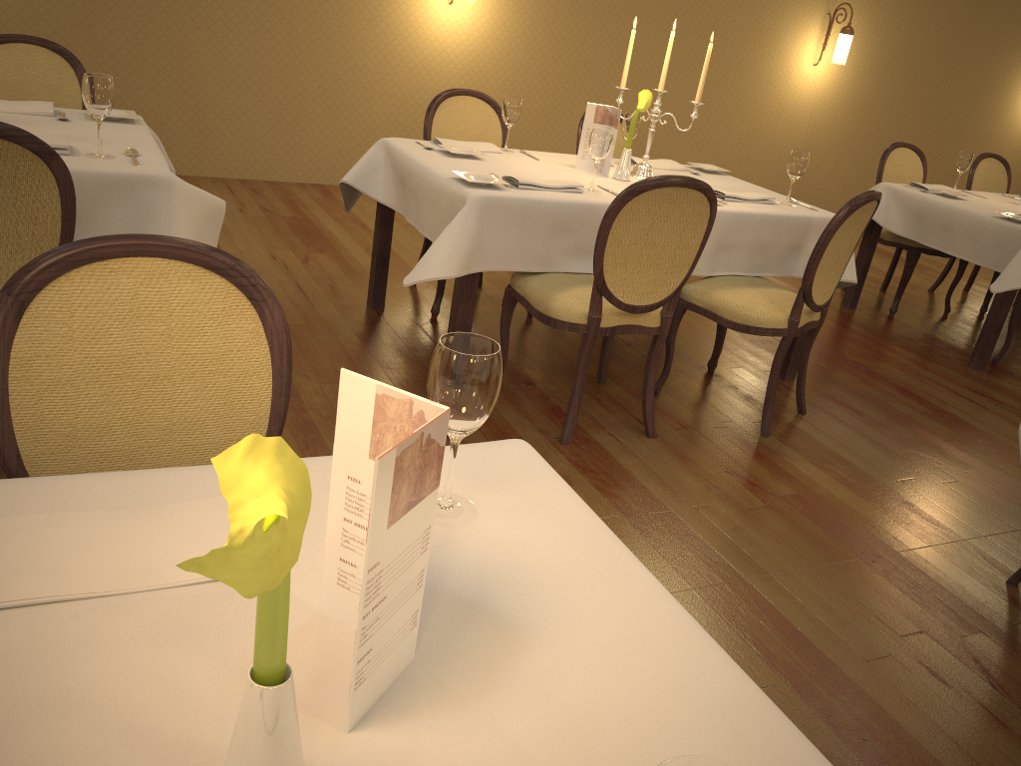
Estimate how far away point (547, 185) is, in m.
3.250
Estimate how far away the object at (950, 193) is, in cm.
496.8
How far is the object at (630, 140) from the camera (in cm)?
405.8
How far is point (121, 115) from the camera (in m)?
3.121
